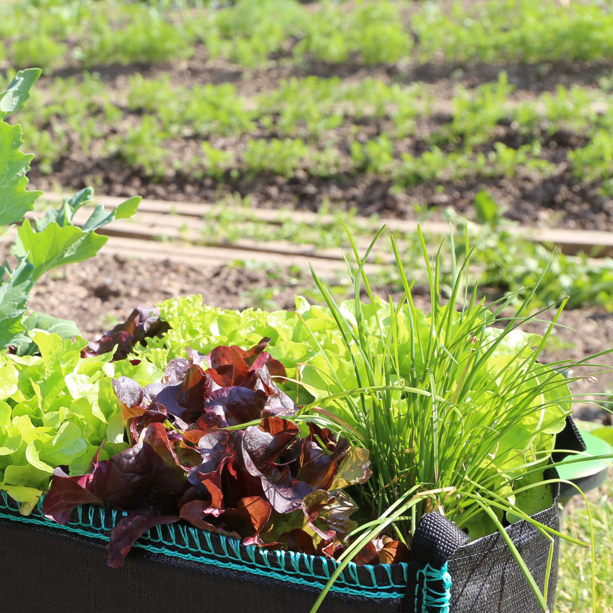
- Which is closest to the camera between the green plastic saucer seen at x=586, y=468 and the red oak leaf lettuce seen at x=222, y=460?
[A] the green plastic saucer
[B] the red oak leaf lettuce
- [B]
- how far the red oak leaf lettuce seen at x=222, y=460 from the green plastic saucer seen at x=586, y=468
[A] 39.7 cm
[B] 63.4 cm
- [A]
